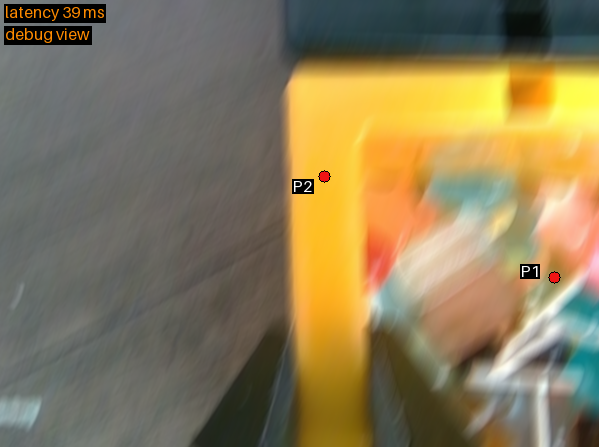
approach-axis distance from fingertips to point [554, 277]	4 centimetres
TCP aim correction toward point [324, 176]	left 0 centimetres, up 4 centimetres
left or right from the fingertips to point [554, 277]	right
